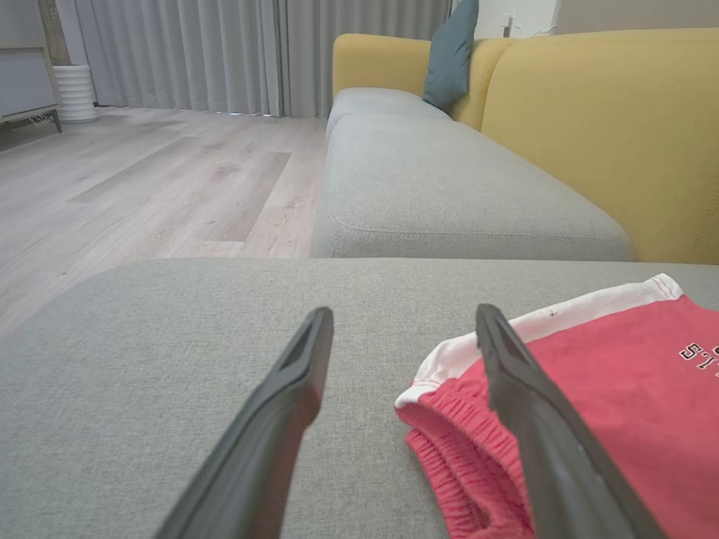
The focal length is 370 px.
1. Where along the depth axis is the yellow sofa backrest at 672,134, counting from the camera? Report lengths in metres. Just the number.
0.565
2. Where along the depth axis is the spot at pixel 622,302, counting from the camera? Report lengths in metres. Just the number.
0.278
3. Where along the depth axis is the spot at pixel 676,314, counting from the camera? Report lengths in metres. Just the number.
0.272
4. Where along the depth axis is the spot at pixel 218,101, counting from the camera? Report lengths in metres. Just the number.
3.449
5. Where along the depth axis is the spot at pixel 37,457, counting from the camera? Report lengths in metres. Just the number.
0.199
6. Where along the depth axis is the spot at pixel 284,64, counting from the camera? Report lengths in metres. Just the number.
3.323
